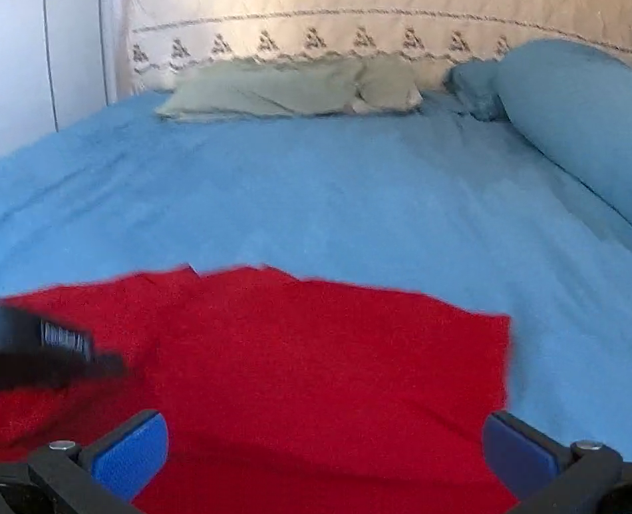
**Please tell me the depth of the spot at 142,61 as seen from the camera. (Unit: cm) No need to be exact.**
Roughly 162 cm.

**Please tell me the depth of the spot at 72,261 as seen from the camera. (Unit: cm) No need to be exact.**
Roughly 53 cm.

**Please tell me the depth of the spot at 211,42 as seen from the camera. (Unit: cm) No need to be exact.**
Roughly 157 cm.

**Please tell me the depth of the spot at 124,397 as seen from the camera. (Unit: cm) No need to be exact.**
Roughly 29 cm.

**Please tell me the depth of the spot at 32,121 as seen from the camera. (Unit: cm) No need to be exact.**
Roughly 134 cm.

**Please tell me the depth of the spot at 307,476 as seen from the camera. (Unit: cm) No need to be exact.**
Roughly 23 cm.

